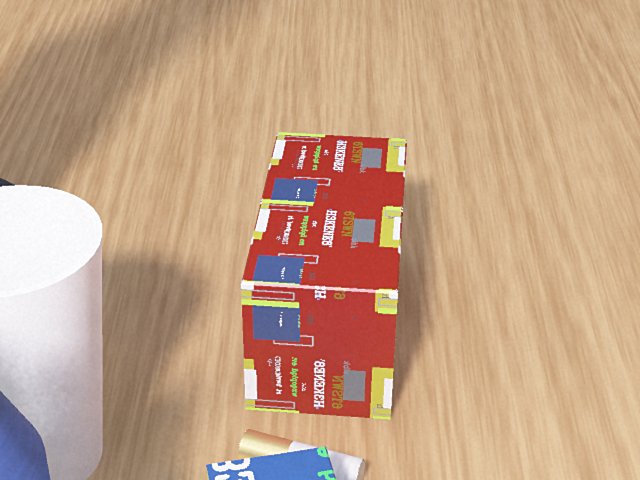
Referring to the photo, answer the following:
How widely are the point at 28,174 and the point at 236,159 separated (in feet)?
0.384

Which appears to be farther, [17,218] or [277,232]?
[277,232]

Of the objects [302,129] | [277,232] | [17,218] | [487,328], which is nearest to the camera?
[17,218]

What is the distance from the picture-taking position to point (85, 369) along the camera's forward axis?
0.447m

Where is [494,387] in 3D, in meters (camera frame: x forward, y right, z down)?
(0.529, 0.077, 0.065)

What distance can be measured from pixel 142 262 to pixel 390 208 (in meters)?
0.149

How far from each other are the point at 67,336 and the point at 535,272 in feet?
0.863

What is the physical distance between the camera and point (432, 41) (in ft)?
2.663

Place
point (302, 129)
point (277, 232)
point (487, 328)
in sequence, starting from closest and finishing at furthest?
point (277, 232) < point (487, 328) < point (302, 129)

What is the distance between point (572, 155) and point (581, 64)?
0.118m

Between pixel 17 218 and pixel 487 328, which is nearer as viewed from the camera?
pixel 17 218

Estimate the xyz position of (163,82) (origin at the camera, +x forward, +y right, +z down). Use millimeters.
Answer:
(760, -100, -100)

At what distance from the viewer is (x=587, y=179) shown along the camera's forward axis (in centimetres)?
67.0

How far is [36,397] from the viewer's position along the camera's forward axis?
0.436m

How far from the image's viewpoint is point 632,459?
49.4 cm

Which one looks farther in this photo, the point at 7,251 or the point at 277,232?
the point at 277,232

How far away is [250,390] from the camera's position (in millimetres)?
508

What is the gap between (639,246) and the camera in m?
0.618

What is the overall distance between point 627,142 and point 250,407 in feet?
1.025

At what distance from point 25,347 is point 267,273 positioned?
105 millimetres

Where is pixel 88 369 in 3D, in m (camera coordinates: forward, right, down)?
(0.449, -0.087, 0.049)

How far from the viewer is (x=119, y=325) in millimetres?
562

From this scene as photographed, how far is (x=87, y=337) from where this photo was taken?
43.9 cm
